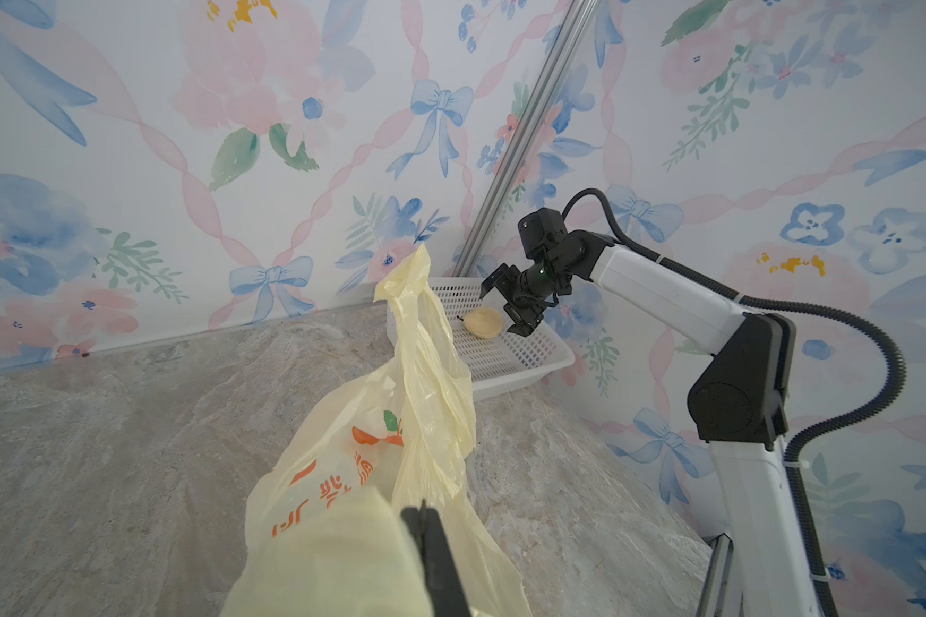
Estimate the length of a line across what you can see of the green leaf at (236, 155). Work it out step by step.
Real size ≈ 7.9 cm
Edge pixels: (222, 186), (249, 130)
Apparent size = √((249 - 222)² + (186 - 130)²) = 62 px
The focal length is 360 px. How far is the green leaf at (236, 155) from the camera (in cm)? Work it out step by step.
Depth = focal length × real size / apparent size = 360 × 7.9 / 62 = 45.9 cm
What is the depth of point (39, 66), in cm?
32.2
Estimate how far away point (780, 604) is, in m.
0.347
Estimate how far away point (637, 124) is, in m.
0.646
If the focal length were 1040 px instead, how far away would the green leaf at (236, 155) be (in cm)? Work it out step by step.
Depth = focal length × real size / apparent size = 1040 × 7.9 / 62 = 132.5 cm
